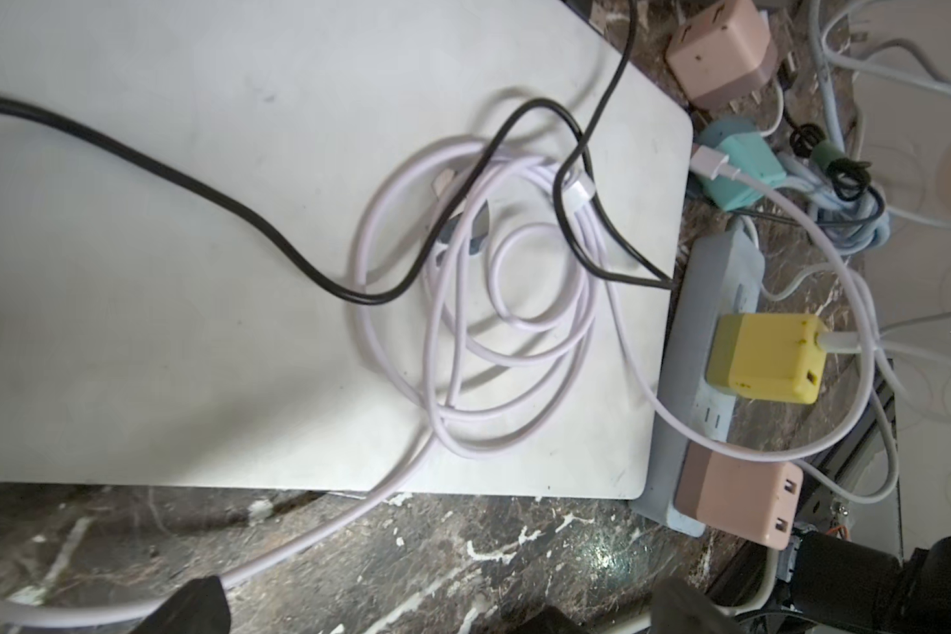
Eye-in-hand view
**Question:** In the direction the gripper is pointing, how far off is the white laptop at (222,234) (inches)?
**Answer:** around 3 inches

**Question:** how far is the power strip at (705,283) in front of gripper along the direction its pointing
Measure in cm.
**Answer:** around 20 centimetres

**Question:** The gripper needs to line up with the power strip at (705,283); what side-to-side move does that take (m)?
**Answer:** 0.17 metres right

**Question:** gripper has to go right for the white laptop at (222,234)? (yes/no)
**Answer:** no

